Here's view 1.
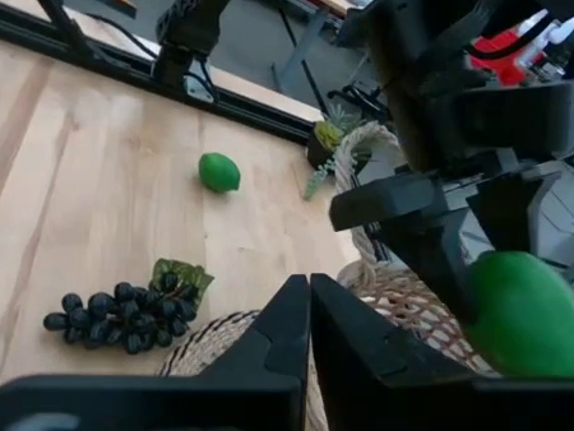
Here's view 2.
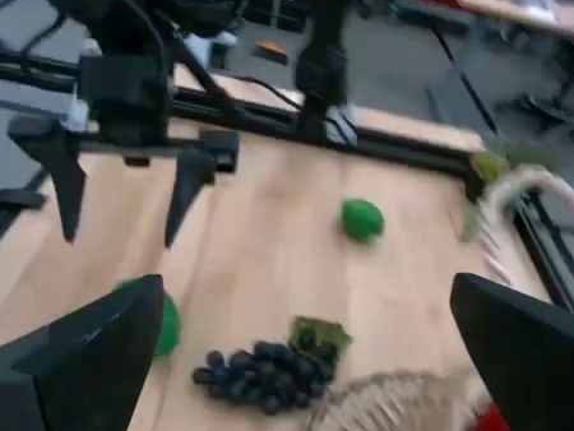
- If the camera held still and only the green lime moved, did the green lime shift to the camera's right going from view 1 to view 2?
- yes
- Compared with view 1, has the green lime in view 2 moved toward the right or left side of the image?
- right
